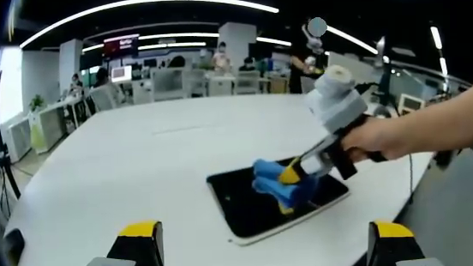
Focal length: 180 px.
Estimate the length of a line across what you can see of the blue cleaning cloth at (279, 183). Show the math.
Real size ~ 11.1 cm
Opposite edges: (255, 175), (313, 195)
Size in pixels = sqrt((313 - 255)**2 + (195 - 175)**2) = 61 px
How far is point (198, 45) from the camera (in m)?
4.382
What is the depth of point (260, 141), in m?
0.522
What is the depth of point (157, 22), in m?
3.520
